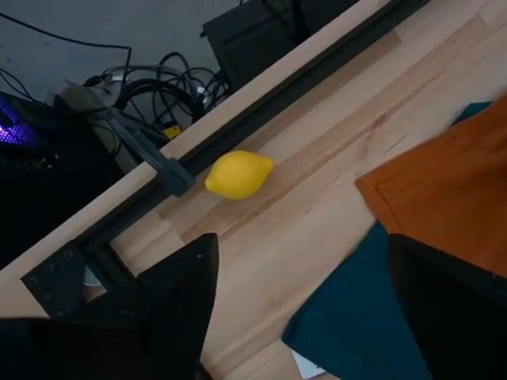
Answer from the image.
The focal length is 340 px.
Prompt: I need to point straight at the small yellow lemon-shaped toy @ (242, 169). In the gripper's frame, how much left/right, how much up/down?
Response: 3.8 cm to the left, 2.7 cm down.

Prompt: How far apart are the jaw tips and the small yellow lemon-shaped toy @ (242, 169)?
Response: 19.7 cm.

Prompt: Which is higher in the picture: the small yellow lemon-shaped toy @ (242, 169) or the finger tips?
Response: The small yellow lemon-shaped toy @ (242, 169).

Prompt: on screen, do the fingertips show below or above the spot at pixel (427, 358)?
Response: Above.

